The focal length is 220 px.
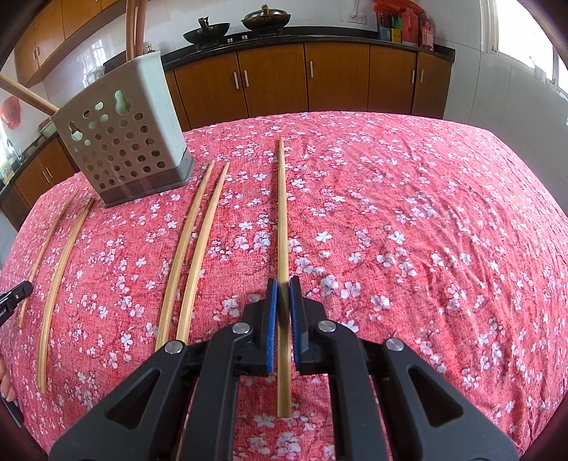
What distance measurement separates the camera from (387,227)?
0.498 feet

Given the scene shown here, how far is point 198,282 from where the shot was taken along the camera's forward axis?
0.448 ft

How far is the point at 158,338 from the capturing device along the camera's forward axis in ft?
0.356

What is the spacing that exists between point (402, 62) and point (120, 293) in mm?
1674

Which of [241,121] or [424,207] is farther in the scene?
[241,121]

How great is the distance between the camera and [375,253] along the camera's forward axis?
14.0 centimetres

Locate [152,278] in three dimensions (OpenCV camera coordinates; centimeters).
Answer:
(-9.7, 3.6, 13.9)

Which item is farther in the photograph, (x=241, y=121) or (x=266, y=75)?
(x=266, y=75)

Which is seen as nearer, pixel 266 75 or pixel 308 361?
pixel 308 361

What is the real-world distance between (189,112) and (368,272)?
137.6 cm

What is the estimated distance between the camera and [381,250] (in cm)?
13.9

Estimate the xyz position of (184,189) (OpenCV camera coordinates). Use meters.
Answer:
(-0.101, -0.042, 0.206)

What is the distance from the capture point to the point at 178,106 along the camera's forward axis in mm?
1056

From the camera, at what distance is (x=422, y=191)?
17.4 centimetres

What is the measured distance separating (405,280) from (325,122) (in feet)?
0.806

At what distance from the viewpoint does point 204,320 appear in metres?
0.119

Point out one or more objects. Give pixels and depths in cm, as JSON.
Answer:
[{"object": "holder", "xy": [124, 142], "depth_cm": 15.7}, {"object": "red flower cloth", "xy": [426, 231], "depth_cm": 14.6}]

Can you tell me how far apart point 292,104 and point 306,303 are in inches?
53.35
